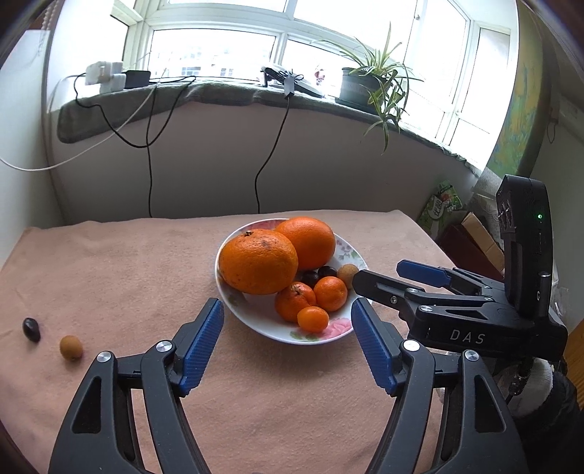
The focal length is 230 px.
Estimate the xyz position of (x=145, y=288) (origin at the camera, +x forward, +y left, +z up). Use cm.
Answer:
(20.7, 15.6, -5.1)

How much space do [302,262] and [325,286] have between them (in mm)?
40

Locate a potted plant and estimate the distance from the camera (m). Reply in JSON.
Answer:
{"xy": [369, 84], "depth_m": 0.420}

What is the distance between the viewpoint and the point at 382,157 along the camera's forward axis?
0.540 metres

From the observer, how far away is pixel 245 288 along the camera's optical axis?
184mm

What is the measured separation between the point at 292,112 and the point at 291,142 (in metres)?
0.065

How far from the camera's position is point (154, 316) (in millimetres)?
187

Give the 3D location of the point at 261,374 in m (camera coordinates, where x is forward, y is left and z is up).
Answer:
(0.171, 0.023, -0.115)

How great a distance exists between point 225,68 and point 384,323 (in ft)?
4.117

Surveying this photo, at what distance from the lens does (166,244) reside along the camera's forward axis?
0.263 meters

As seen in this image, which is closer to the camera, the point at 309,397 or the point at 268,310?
the point at 309,397

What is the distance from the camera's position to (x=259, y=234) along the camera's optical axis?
0.196 metres

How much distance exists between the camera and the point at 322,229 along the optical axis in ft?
0.809

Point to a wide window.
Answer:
[277, 47]

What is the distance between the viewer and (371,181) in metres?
0.582

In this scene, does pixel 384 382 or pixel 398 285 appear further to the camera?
pixel 398 285

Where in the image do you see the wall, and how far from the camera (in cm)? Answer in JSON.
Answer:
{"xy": [212, 160], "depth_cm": 39.8}

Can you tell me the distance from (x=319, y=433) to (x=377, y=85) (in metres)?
0.609

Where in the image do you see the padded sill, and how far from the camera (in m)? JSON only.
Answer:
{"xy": [219, 91], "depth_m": 0.323}

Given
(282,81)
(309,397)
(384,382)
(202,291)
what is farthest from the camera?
(282,81)

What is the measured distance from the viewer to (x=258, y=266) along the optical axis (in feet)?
0.580
